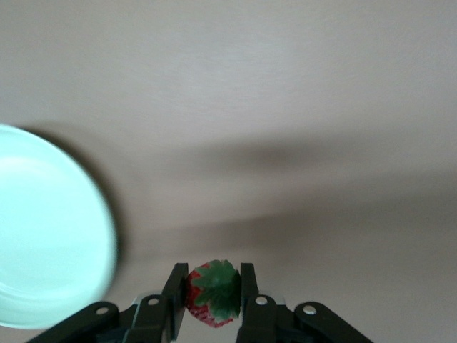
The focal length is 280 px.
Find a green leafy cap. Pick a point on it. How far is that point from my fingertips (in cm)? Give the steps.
Where the fingertips would meet: at (213, 279), depth ≈ 16.4 cm
Green leafy cap: at (212, 293), depth ≈ 13.8 cm
Forward = object depth - fingertip depth = 13.8 - 16.4 = -2.6 cm
Right of the fingertips ≈ 0.1 cm
Down from the fingertips ≈ -0.3 cm
Distance = √(forward² + right² + down²) = √((-2.6)² + 0.1² + (-0.3)²) = 2.6 cm
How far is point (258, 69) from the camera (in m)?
0.230
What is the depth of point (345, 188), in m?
0.246
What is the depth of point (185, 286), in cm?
14.8
